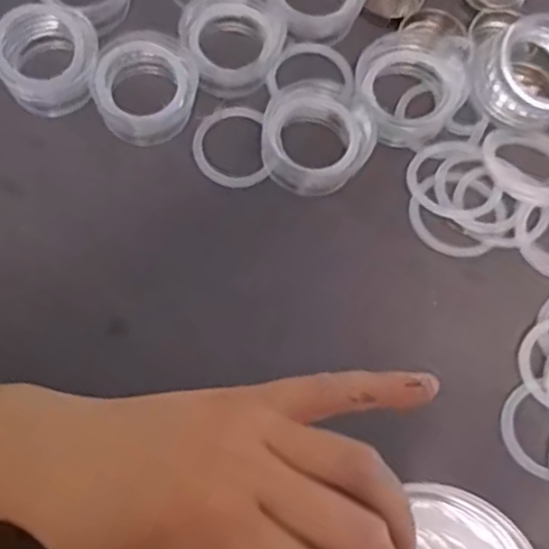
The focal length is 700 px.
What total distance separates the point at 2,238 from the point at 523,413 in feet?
1.066

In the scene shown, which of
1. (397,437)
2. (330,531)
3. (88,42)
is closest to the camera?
(330,531)

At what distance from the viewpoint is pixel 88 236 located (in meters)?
0.430

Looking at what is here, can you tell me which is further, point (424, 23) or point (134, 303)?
point (424, 23)

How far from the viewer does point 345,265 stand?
452 millimetres

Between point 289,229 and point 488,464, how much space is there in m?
0.180

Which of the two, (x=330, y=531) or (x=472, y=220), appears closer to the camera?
(x=330, y=531)

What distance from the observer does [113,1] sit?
1.597ft

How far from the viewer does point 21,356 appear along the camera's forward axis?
394 millimetres

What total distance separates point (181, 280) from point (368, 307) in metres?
0.115

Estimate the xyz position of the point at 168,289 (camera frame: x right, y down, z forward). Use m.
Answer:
(-0.067, 0.010, 0.433)

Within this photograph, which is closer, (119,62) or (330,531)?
(330,531)

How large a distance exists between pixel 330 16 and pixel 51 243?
9.90 inches

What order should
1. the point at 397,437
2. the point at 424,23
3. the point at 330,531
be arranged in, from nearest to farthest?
the point at 330,531
the point at 397,437
the point at 424,23

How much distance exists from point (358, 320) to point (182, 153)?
0.517 ft

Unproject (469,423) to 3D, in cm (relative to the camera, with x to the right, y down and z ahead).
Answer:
(10.8, 8.6, 42.1)

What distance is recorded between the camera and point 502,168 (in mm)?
483

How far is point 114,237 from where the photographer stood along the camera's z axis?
43.4cm

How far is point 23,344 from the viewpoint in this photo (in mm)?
397

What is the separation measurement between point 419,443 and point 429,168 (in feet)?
0.586

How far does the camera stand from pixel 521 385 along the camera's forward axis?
17.03 inches

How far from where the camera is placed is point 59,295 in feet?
1.356

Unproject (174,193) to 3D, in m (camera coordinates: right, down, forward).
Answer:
(-0.067, -0.052, 0.456)
